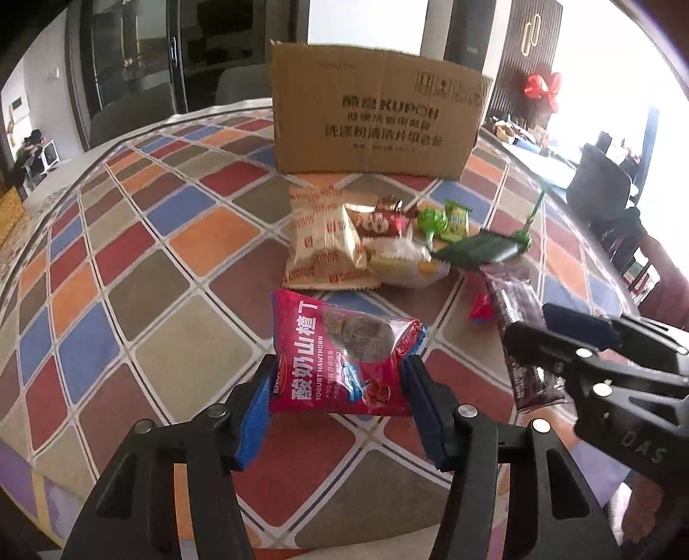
- lens-to-checkered tablecloth near (142, 276) distance: 17.6cm
- depth at the spot at pixel (499, 319): 12.7cm
- the spot at pixel (428, 214) camera range: 20.8cm
- the red yogurt hawthorn packet near (345, 358) z distance from camera: 11.1cm
- the spot at pixel (504, 266) camera range: 14.8cm
